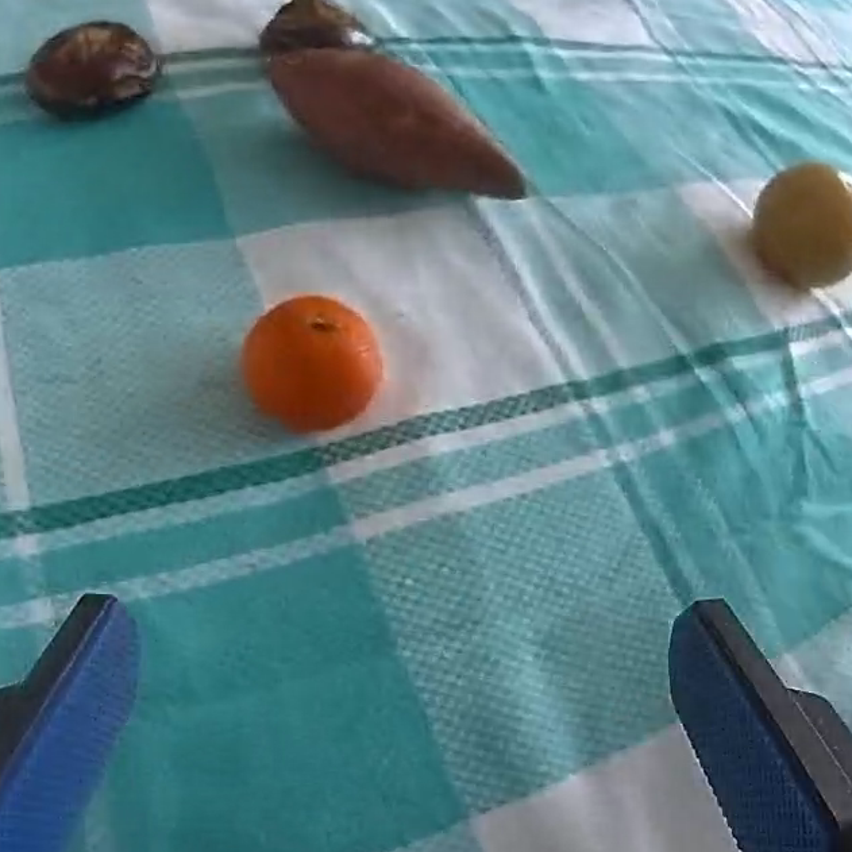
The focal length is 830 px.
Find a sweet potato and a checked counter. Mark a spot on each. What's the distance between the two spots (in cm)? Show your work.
Sweet potato: pixel (390, 122), depth ≈ 25.5 cm
Checked counter: pixel (168, 250), depth ≈ 23.8 cm
Offset in the image plane ≈ 7.9 cm
Depth offset = 25.5 − 23.8 = 1.7 cm
Distance = √(offset in the image plane² + depth offset²) = √(7.9² + 1.7²) = 8.1 cm
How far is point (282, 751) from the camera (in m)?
0.167
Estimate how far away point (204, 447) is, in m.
0.206
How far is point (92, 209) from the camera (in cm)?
24.1
